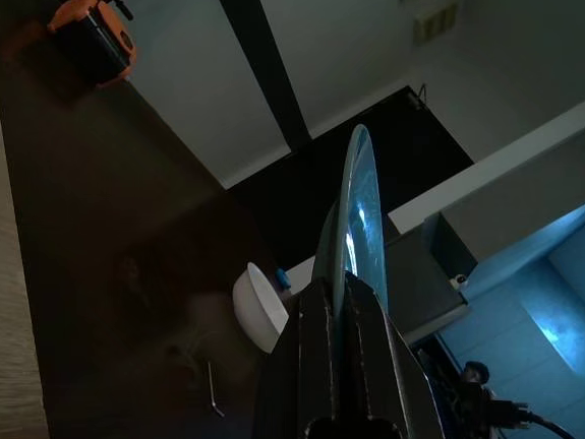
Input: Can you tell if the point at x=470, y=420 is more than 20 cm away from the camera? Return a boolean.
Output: True
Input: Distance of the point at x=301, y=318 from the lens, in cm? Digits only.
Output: 8.5
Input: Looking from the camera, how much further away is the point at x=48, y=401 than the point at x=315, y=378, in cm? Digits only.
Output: 11.7
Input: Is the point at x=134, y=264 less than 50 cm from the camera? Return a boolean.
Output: True
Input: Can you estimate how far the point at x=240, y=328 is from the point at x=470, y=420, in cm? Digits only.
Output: 30.8
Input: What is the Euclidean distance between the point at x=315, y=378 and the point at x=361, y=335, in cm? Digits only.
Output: 1.3
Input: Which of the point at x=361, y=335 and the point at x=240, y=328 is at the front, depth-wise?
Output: point at x=361, y=335
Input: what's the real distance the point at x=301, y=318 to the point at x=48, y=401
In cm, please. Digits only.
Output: 17.0
